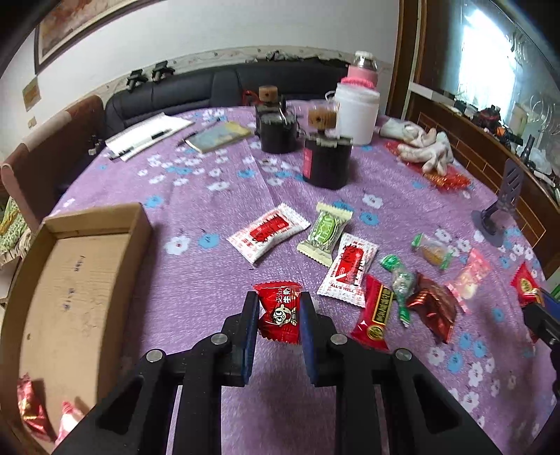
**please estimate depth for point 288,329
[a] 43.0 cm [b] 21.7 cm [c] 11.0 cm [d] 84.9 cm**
[c] 11.0 cm

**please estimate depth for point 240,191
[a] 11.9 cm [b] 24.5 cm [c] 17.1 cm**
[b] 24.5 cm

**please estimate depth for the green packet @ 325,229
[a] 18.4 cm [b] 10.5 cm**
[a] 18.4 cm

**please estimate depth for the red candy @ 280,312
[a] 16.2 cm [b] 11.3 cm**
[b] 11.3 cm

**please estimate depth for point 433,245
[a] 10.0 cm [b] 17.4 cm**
[b] 17.4 cm

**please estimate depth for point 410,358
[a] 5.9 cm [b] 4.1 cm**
[a] 5.9 cm

